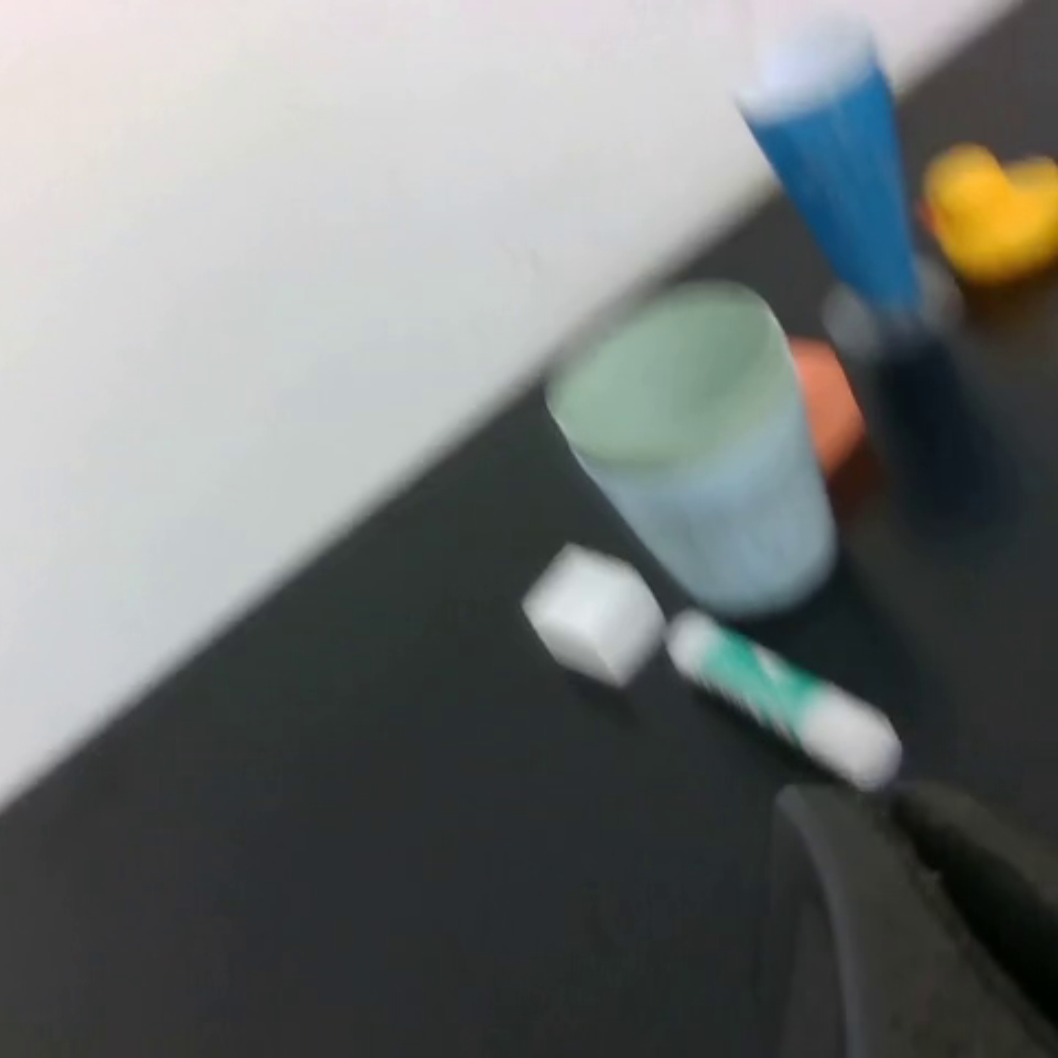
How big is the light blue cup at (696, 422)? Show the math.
Actual span: about 12.1 cm
Edges: (632, 315), (801, 596)
Apparent span = sqrt((801 - 632)^2 + (596 - 315)^2) = 328 px
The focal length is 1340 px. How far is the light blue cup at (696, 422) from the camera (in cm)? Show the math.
Depth = focal length * actual span / apparent span = 1340 * 12.1 / 328 = 49.4 cm
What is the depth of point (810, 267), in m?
0.633
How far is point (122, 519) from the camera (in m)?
0.622
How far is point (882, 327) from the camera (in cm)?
57.0
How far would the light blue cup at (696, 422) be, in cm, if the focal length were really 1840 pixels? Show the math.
Depth = focal length * actual span / apparent span = 1840 * 12.1 / 328 = 67.9 cm
